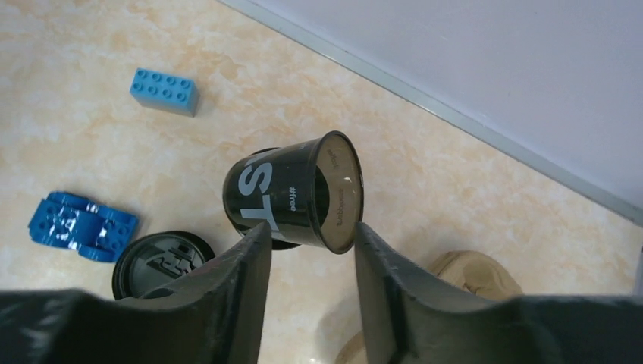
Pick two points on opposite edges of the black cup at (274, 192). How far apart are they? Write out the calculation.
Real size: about 10.8 cm
Opposite edges: (223, 192), (363, 192)
Size in the image = 363 - 223 = 140 px
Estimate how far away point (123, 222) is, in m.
0.354
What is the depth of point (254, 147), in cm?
41.4
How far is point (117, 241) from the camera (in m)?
0.349
